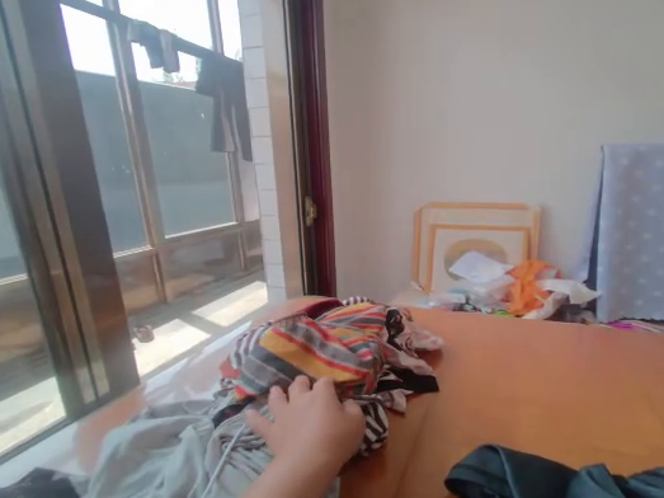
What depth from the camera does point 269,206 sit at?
5.453 feet

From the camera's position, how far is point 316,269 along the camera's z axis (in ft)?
5.254

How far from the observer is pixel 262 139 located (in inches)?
59.73

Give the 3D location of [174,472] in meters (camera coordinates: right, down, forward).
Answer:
(-0.150, 0.292, 0.439)

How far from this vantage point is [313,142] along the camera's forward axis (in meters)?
1.428

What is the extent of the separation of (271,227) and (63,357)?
928 mm

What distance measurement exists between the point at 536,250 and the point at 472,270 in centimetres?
28.0

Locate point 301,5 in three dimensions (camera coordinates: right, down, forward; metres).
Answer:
(-0.090, -1.031, 1.257)

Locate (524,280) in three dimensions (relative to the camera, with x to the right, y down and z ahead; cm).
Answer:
(66.2, 14.1, 132.2)

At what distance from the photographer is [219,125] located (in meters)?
2.423

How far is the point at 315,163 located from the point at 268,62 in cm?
47.8

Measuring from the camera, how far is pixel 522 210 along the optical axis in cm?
150.8

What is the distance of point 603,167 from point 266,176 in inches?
46.05

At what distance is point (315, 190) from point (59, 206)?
855 mm

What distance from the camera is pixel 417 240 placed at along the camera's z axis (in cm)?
165.2

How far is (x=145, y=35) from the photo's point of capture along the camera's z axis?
6.161ft

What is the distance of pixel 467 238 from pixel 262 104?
1.011 meters

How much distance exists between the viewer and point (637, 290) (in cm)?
121.7
